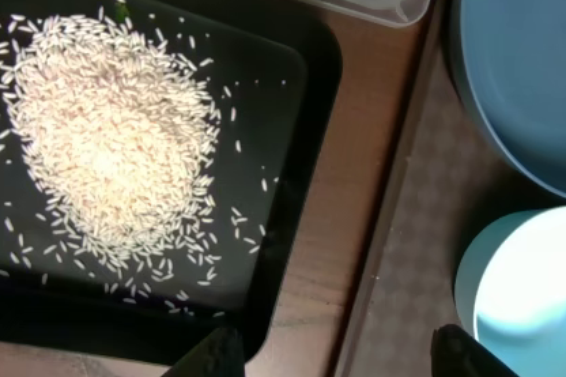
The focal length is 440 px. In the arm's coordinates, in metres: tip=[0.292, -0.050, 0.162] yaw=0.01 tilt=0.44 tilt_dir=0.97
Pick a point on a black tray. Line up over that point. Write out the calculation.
Black tray: at (271, 48)
Where the gripper would land: (256, 221)
Gap right in the image: about 0.009 m
Gap up in the image: about 0.098 m
Image right, in the arm's axes = (cos(yaw), sin(yaw)) = (cos(0.01), sin(0.01)) = (1.000, 0.010)
Image up, in the arm's axes = (-sin(yaw), cos(yaw)) = (-0.010, 1.000)
Move = gap right * image right + gap up * image up = 0.009 * (1.000, 0.010) + 0.098 * (-0.010, 1.000) = (0.008, 0.098) m
New position = tip + move = (0.292, -0.050) + (0.008, 0.098) = (0.300, 0.048) m
Length of the move = sqrt(0.008^2 + 0.098^2) = 0.098 m
Lined up before moving (within 0.02 m)? 0.098 >= 0.02, so no
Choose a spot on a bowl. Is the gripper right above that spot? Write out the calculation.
Bowl: at (550, 268)
Where the gripper would land: (256, 221)
Gap right in the image: about 0.198 m
Gap up in the image: about -0.038 m
Image right, in the arm's axes = (cos(yaw), sin(yaw)) = (cos(0.01), sin(0.01)) = (1.000, 0.010)
Image up, in the arm's axes = (-sin(yaw), cos(yaw)) = (-0.010, 1.000)
Move = gap right * image right + gap up * image up = 0.198 * (1.000, 0.010) + (-0.038) * (-0.010, 1.000) = (0.198, -0.036) m
New position = tip + move = (0.292, -0.050) + (0.198, -0.036) = (0.490, -0.086) m
Length of the move = sqrt(0.198^2 + (-0.036)^2) = 0.201 m
Lined up (within 0.02 m)? 0.201 >= 0.02, so no
